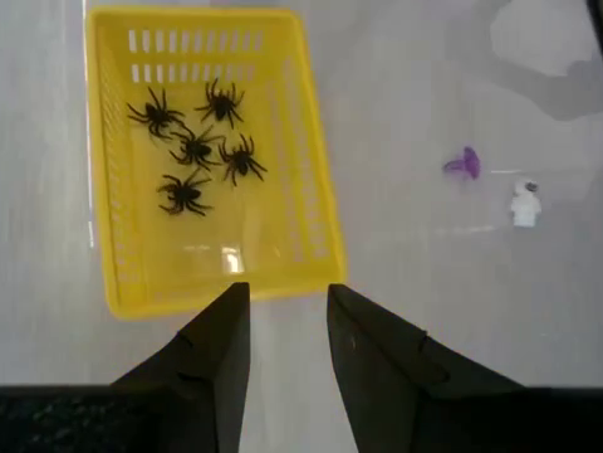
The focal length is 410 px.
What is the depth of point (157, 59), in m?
0.234
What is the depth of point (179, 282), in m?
0.232
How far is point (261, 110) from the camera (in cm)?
26.1
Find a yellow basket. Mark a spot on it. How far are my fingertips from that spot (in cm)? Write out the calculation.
Where the fingertips would meet: at (291, 302), depth ≈ 11.0 cm
Yellow basket: at (315, 239), depth ≈ 21.9 cm
Forward = object depth - fingertip depth = 21.9 - 11.0 = 10.9 cm
Right of the fingertips ≈ 2.3 cm
Down from the fingertips ≈ -1.4 cm
Straight-line distance = √(forward² + right² + down²) = √(10.9² + 2.3² + (-1.4)²) = 11.2 cm
